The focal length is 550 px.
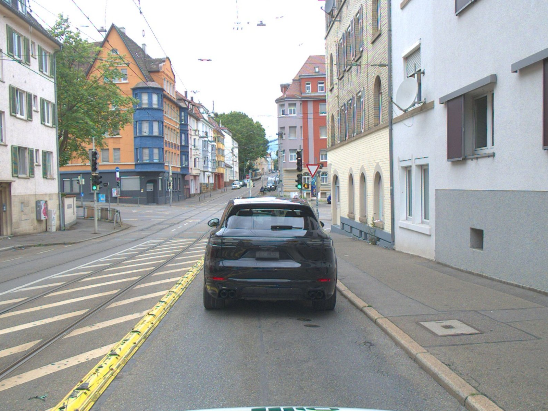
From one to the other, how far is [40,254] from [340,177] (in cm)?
1472

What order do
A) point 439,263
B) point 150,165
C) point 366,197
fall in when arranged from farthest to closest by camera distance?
point 150,165, point 366,197, point 439,263

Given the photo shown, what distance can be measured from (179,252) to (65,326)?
1162 cm

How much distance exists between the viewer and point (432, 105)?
13.8m

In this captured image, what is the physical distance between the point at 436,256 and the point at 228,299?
302 inches

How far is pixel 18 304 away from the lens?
356 inches

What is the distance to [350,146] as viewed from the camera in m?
25.3

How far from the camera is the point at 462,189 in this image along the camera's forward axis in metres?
11.7

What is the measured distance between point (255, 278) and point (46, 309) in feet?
11.4

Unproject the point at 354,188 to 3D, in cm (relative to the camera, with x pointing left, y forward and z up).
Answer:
(-370, 2558, 74)

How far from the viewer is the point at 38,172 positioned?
31008 millimetres

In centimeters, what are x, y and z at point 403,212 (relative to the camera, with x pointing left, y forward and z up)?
(-393, 1680, -22)

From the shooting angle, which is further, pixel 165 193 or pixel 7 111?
pixel 165 193

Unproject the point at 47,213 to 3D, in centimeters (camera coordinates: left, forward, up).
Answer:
(1290, 3128, -46)

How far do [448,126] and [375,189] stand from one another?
26.9 feet

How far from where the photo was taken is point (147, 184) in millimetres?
72196

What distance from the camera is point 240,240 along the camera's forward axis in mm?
7479

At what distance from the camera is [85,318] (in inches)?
306

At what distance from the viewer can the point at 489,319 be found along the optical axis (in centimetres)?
689

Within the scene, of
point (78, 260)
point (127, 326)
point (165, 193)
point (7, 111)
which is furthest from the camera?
point (165, 193)

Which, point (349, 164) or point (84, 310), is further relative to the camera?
point (349, 164)

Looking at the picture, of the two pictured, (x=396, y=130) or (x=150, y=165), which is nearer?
(x=396, y=130)

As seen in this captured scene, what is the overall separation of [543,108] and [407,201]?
8439mm
